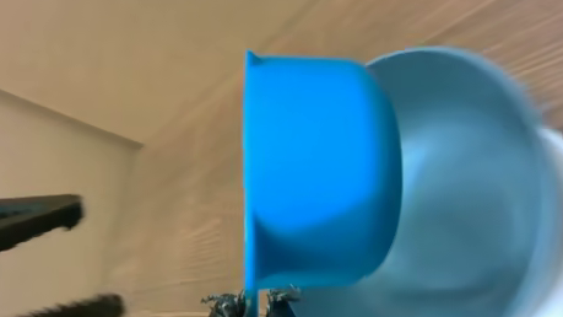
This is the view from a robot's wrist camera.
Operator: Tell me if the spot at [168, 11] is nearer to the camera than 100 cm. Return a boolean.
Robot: true
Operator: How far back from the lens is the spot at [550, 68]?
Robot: around 0.254 m
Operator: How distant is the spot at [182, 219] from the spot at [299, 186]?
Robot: around 0.563 m
